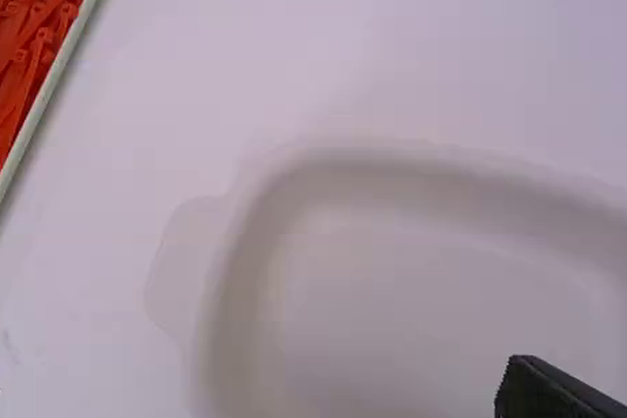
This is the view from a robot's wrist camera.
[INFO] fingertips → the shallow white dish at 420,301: 165 mm
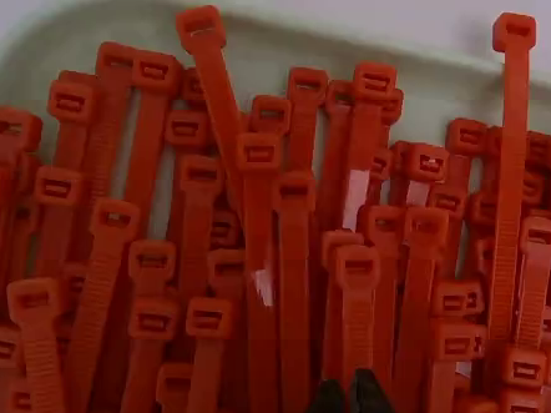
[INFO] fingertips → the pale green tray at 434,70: 78 mm
